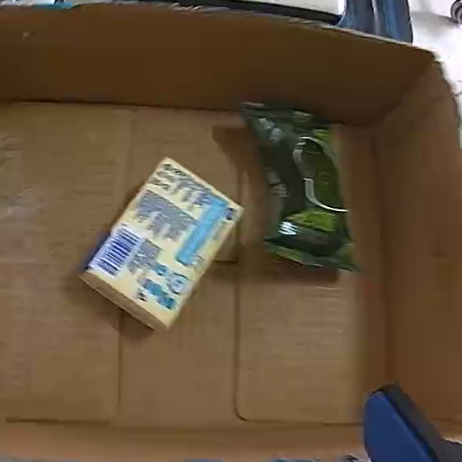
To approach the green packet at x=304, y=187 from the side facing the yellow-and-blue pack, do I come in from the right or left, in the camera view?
Left.
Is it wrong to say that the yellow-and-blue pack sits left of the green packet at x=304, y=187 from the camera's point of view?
No.
